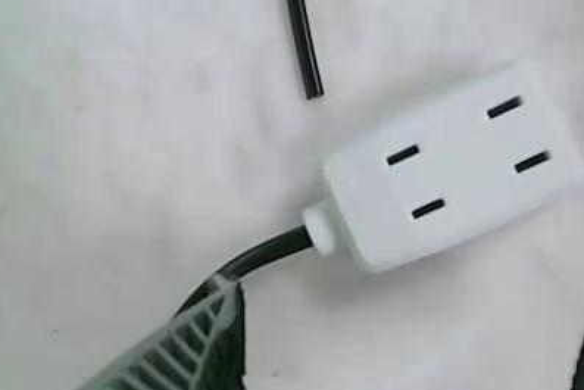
gripper aperture needed for the white outlet socket in cm? Digits only. 2.9
What is the maximum extent of the white outlet socket in cm? Digits only. 5.5
I'd like the distance from the camera to the white outlet socket. (in cm) Digits only. 13.1
